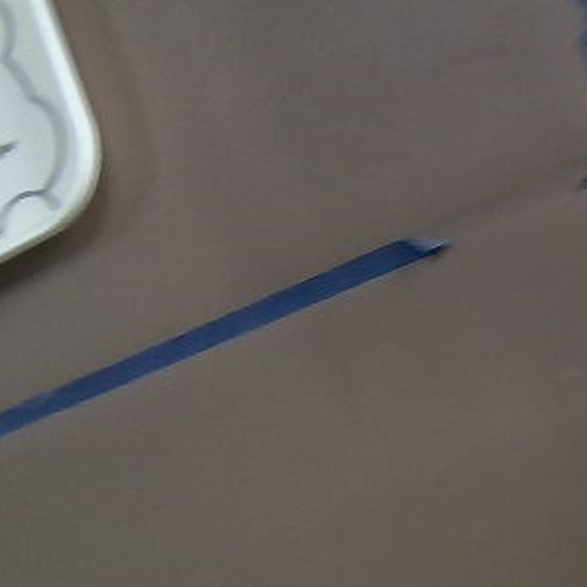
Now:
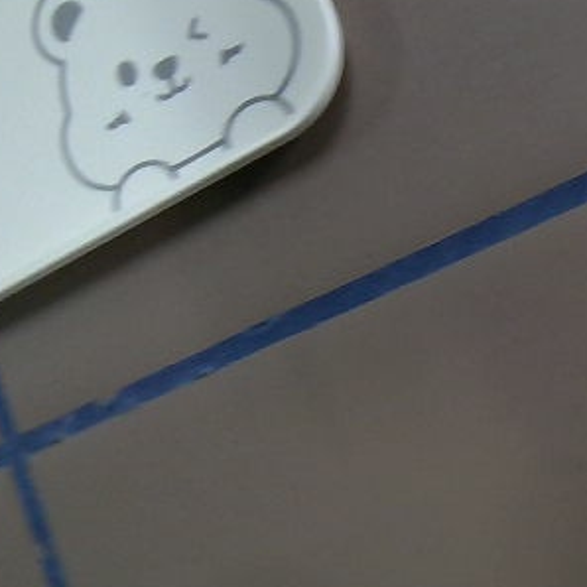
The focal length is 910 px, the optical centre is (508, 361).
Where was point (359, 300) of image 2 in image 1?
[117, 382]
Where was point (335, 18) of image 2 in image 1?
[93, 125]
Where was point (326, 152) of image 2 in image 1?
[88, 246]
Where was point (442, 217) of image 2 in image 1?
[187, 311]
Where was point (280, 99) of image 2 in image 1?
[47, 195]
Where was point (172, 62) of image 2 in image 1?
out of view
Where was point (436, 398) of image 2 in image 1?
[182, 474]
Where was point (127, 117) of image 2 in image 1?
out of view
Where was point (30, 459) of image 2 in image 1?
out of view
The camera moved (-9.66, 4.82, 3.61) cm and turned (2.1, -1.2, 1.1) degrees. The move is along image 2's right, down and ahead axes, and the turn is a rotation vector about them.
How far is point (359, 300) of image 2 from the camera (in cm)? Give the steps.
Same point in image 1: (117, 382)
Lens distortion: small
With the camera's turn undone = (117, 382) rotated by (-2.1, 1.2, -1.1) degrees = (140, 422)
Disparity in x = 140 - 359 = -219 px
Pixels from centre = 140 - 508 = -368 px
Depth = (focal length * move right - pixels from centre * move ahead) / disparity = (910 * (-9.66) - (-368) * 3.61) / (-219) = (-8790.6 - (-1328.48)) / (-219) = -7462.12 / (-219) = 34.1 cm
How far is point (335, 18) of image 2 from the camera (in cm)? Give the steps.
Same point in image 1: (93, 125)
Lens distortion: small
With the camera's turn undone = (93, 125) rotated by (-2.1, 1.2, -1.1) degrees = (115, 170)
Disparity in x = 115 - 335 = -220 px
Pixels from centre = 115 - 508 = -393 px
Depth = (focal length * move right - pixels from centre * move ahead) / disparity = (910 * (-9.66) - (-393) * 3.61) / (-220) = (-8790.6 - (-1418.73)) / (-220) = -7371.87 / (-220) = 33.5 cm
